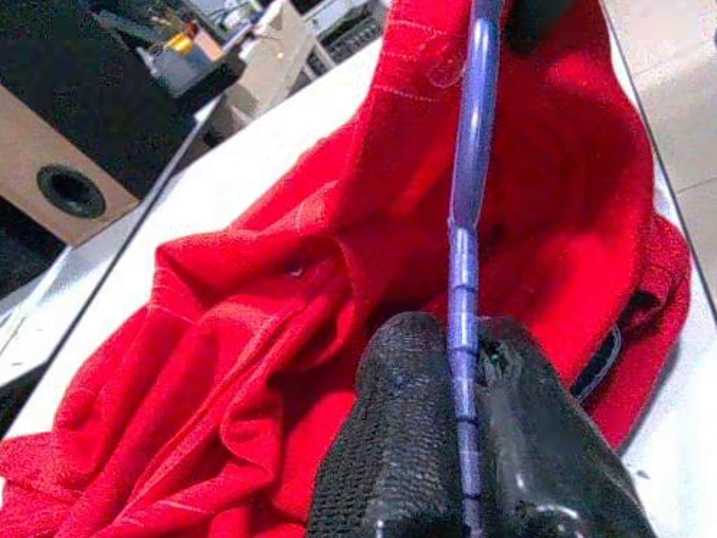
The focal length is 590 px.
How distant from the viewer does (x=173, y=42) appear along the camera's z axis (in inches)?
50.07

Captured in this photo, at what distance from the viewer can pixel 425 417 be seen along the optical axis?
65 millimetres

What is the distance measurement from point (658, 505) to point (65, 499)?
0.259 metres

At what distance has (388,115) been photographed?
0.440 feet

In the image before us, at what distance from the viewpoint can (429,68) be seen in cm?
12.4

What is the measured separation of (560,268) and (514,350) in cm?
13.2

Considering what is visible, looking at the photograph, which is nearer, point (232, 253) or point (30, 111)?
point (232, 253)

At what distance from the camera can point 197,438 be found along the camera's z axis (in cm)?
19.0

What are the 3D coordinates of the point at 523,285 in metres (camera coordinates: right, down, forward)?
(0.057, 0.006, 0.200)

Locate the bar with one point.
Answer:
[467, 137]

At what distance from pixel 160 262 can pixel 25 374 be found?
68.3 cm

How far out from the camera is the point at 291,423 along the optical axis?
193 mm

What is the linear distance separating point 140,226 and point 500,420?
37.38 inches

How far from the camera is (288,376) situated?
192mm

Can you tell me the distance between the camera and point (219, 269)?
0.211 m

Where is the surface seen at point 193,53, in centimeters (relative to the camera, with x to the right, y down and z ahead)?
(-35.2, -46.1, 129.9)

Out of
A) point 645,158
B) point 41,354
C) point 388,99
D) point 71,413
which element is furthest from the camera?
point 41,354

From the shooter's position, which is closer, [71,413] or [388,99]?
[388,99]
